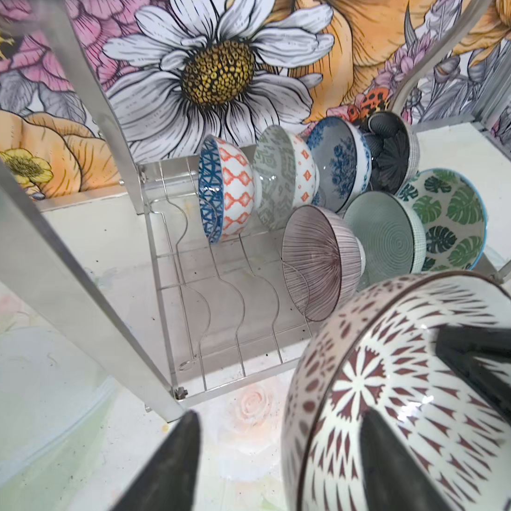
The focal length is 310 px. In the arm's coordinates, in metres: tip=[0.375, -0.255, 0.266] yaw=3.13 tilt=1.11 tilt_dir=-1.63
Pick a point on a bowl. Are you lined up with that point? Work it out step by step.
Bowl: at (369, 364)
Going straight down, the gripper lands at: (279, 433)
Offset right in the picture ≈ 0.047 m
Offset up in the picture ≈ 0.034 m
Picture right, in the arm's axes = (cos(yaw), sin(yaw)) = (cos(3.13), sin(3.13)) = (-1.000, 0.012)
Picture up, in the arm's axes = (-sin(yaw), cos(yaw)) = (-0.012, -1.000)
Move = offset right × picture right + offset up × picture up = 0.047 × (-1.000, 0.012) + 0.034 × (-0.012, -1.000) = (-0.047, -0.033) m
New position = tip + move = (0.375, -0.255) + (-0.047, -0.033) = (0.328, -0.288) m
Length of the move = √((-0.047)² + (-0.033)²) = 0.057 m
Lined up (within 0.02 m)? 0.057 ≥ 0.02, so no
